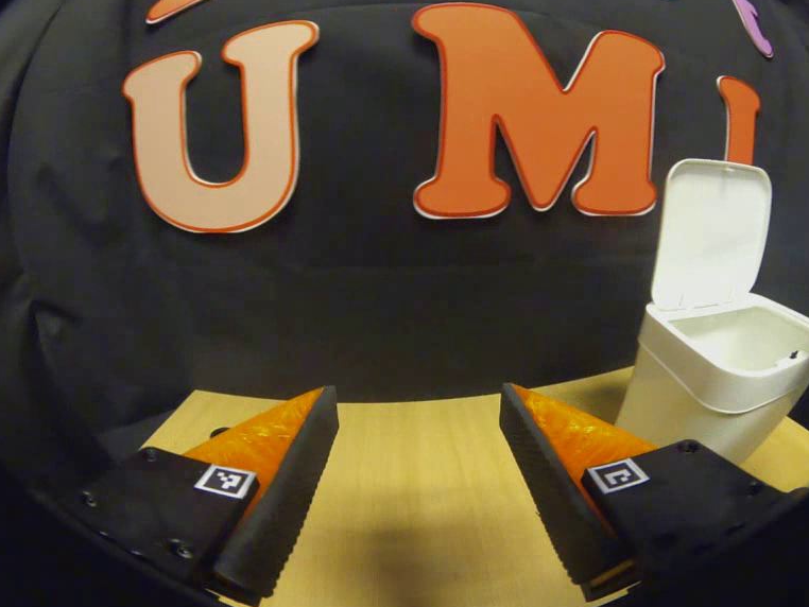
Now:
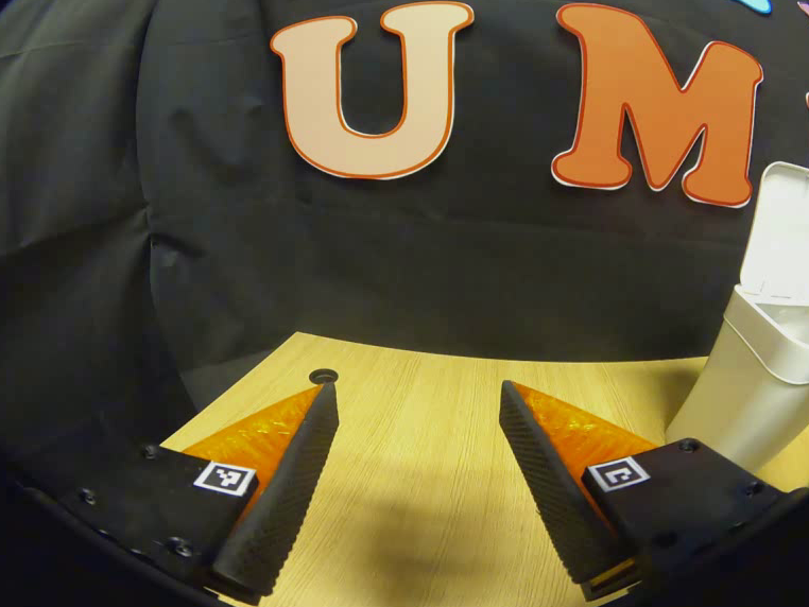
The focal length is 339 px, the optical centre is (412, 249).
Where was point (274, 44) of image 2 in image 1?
[126, 87]
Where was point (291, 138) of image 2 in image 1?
[144, 192]
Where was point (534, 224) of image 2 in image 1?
[403, 264]
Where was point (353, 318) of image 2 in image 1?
[238, 377]
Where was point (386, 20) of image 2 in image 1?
[228, 50]
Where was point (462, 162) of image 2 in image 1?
[319, 205]
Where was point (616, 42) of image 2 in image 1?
[482, 44]
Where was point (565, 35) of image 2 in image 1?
[421, 42]
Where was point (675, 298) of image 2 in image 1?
[585, 320]
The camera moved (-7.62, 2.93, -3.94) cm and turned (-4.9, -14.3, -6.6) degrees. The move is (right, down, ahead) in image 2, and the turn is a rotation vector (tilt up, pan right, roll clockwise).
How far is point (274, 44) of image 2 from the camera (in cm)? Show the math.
Match in image 1: (126, 87)
Lens distortion: too large to triangulate
Depth: about 41.6 cm
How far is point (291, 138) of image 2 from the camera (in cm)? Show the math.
Match in image 1: (144, 192)
Lens distortion: too large to triangulate
Depth: about 47.2 cm
